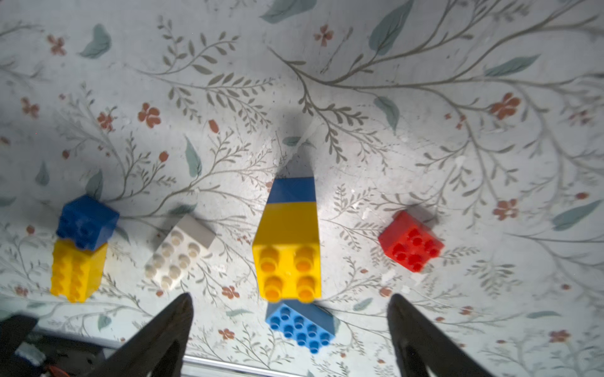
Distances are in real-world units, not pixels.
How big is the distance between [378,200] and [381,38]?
10.4 cm

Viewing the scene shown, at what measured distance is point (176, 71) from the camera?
14.3cm

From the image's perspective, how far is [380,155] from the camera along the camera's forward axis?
15.5 centimetres

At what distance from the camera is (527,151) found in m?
0.147

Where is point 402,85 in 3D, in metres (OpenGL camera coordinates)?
(0.071, 0.060, -0.137)

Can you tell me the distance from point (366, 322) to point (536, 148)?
19.8 centimetres

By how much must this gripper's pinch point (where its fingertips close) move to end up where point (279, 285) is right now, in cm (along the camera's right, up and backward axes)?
(-0.7, 0.5, -0.7)

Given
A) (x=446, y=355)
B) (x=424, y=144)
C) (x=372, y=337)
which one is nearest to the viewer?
(x=446, y=355)

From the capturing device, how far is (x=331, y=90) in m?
0.141

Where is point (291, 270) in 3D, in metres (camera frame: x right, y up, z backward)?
(-0.001, -0.038, -0.101)

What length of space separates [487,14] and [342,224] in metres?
0.152

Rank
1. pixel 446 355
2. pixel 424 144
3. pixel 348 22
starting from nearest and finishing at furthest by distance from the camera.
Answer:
pixel 446 355 < pixel 348 22 < pixel 424 144

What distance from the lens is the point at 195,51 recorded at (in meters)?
0.138

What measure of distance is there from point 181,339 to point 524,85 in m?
0.229

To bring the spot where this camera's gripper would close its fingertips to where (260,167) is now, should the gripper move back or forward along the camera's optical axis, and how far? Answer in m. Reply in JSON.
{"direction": "forward", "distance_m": 0.070}

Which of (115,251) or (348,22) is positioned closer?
(348,22)

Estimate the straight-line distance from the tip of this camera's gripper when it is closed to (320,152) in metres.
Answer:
0.098

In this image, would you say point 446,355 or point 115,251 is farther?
point 115,251

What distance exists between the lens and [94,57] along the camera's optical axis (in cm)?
14.3

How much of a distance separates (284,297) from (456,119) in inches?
6.01

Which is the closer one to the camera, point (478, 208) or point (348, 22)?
point (348, 22)

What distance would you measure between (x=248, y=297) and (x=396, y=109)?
0.691 ft

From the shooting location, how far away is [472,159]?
0.497ft

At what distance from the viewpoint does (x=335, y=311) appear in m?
0.220

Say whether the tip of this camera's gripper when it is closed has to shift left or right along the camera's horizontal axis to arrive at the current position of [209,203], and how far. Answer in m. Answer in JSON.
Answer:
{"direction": "left", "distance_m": 0.072}

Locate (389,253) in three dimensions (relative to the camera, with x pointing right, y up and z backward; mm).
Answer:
(76, -51, -165)

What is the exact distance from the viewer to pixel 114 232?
200mm
